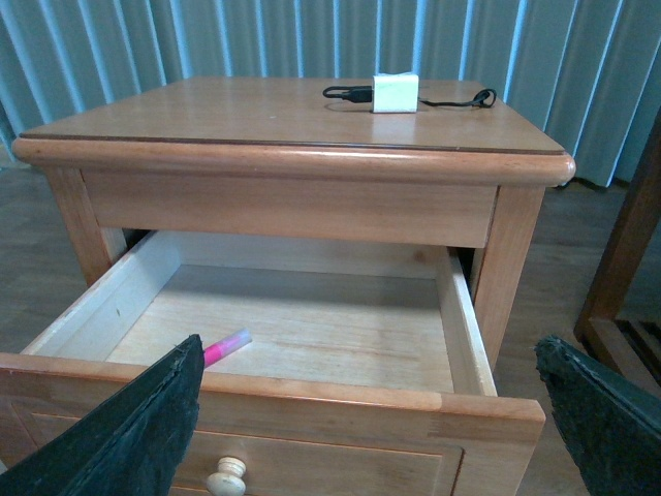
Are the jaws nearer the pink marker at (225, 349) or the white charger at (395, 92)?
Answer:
the pink marker
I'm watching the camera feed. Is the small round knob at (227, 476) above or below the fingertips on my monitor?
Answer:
below
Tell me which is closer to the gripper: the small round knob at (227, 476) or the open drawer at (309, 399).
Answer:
the open drawer
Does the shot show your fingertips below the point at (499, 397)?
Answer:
no
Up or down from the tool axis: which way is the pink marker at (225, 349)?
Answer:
down
